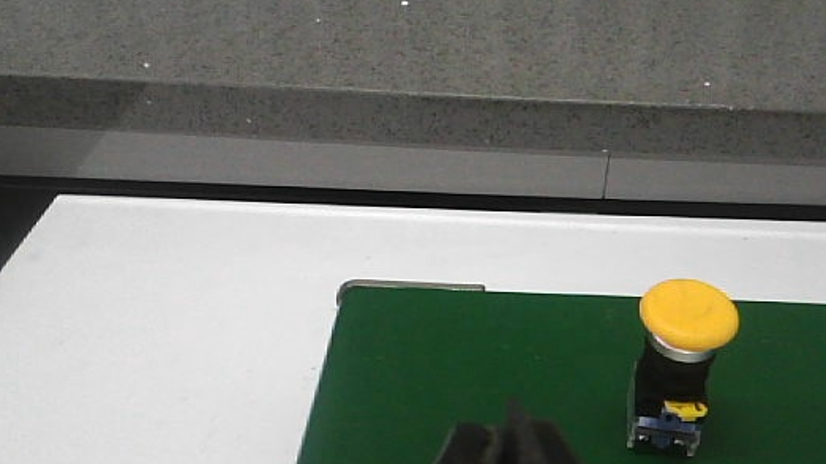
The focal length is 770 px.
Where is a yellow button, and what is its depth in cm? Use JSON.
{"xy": [686, 313], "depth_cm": 29.7}
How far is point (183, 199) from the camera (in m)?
0.584
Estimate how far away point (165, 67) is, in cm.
53.7
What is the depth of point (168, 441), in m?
0.418
